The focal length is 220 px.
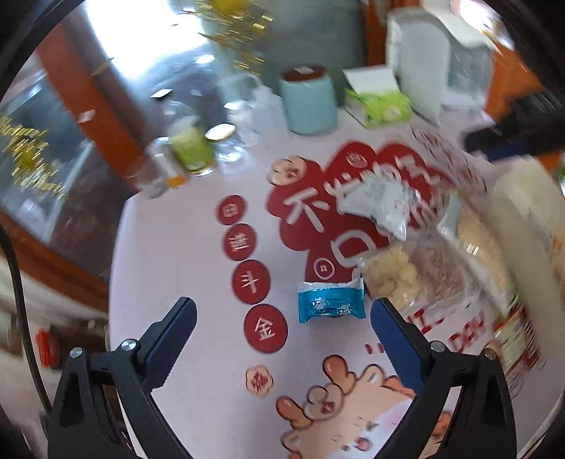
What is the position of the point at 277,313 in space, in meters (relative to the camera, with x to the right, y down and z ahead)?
(-0.005, 0.090, 0.254)

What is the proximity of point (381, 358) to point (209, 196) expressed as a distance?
0.372 m

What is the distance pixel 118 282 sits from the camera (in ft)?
1.095

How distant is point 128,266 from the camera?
34.7cm

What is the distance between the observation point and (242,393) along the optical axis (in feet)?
0.691

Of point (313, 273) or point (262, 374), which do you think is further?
point (313, 273)

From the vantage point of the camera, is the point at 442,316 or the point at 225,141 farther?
the point at 225,141

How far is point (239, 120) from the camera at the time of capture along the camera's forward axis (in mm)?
367

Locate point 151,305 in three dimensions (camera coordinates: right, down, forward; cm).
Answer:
(-21.0, 10.8, 29.5)

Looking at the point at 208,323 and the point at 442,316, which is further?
the point at 208,323

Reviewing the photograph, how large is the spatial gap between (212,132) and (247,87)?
0.115 m

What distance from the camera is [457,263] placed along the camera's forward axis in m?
0.186

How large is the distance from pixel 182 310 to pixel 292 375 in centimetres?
18.2

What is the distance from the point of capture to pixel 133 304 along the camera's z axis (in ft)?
0.993

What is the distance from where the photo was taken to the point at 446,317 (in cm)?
19.9

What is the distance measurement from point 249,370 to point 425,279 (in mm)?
232

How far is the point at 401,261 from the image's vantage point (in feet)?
0.719

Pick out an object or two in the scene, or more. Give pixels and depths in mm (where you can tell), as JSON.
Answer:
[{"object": "white appliance", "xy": [423, 53]}, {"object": "silver-white snack packet", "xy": [379, 204], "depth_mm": 246}, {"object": "teal canister", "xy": [310, 102], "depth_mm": 341}, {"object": "pink printed tablecloth", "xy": [198, 254], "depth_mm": 323}, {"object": "small blue-wrapped snack", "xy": [330, 302], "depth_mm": 229}, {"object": "green tissue box", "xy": [381, 102], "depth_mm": 344}]
